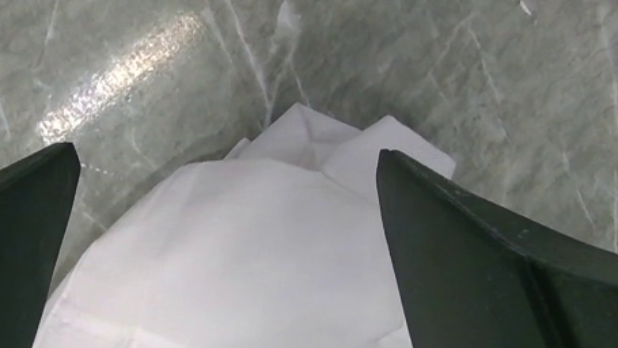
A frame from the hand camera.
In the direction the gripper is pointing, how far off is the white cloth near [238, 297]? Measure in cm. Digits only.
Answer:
0.9
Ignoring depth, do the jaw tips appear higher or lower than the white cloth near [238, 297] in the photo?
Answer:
higher
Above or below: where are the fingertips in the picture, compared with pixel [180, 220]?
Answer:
above
